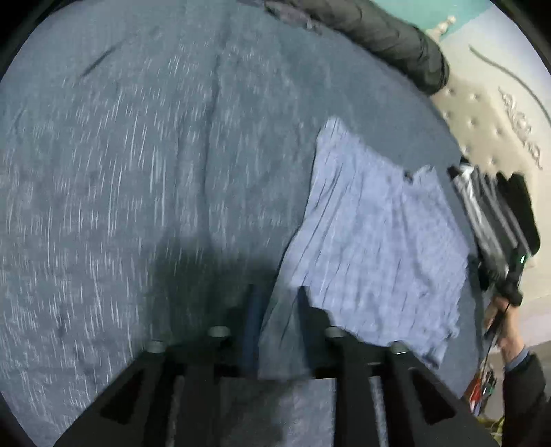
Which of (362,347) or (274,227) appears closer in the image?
(362,347)

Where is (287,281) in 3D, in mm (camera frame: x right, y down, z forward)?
(9, 36, 166)

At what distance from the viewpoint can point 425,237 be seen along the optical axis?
287 mm

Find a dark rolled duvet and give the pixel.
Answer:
(396, 34)

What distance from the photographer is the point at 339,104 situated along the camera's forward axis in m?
0.286

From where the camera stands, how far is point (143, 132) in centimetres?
13.8

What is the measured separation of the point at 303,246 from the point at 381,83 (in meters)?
0.608

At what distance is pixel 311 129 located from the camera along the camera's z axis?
23.1 centimetres

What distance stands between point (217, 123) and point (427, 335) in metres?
0.372

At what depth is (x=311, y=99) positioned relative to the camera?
25.4 centimetres

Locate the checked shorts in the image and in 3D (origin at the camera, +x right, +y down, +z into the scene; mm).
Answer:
(379,241), at (118, 6, 229)

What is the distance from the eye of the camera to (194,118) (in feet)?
0.539

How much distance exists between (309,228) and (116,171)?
169mm

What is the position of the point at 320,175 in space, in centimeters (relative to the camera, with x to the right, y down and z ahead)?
(4.5, -6.2, 21.4)

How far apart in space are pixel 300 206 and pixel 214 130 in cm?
10.5

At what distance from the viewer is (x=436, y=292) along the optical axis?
26.5 centimetres

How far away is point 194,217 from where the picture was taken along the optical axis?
0.146 metres

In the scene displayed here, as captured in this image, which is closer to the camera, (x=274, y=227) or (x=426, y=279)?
(x=274, y=227)
